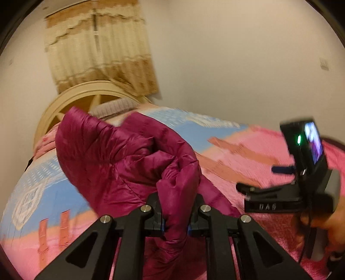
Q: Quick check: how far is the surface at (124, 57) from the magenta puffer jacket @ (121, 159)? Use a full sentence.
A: Taking depth into account, the surface at (124, 57) and the magenta puffer jacket @ (121, 159) are 6.0 ft apart.
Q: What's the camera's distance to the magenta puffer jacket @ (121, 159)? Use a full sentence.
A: From the viewpoint of this photo, the magenta puffer jacket @ (121, 159) is 0.5 ft away.
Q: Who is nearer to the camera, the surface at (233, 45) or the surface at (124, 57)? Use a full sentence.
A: Comparing how far the surface at (233, 45) and the surface at (124, 57) are from the camera, the nearer is the surface at (233, 45).
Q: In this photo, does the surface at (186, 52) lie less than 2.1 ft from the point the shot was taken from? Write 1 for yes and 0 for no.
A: 0
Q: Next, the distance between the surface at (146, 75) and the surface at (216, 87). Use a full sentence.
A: Measured point to point, the surface at (146, 75) and the surface at (216, 87) are 3.1 ft apart.
